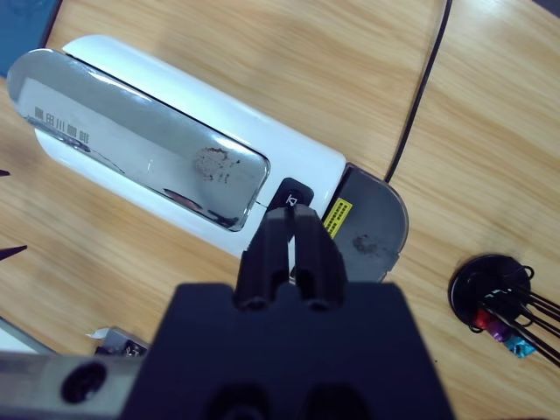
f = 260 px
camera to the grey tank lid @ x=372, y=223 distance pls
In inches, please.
7.8 inches

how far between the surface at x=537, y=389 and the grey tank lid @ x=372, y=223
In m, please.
0.456 metres

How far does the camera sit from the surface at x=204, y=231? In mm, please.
169 millimetres

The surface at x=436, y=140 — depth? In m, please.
0.342 metres

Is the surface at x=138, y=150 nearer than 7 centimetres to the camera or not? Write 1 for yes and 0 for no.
0

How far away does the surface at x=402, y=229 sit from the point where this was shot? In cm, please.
19.7 centimetres

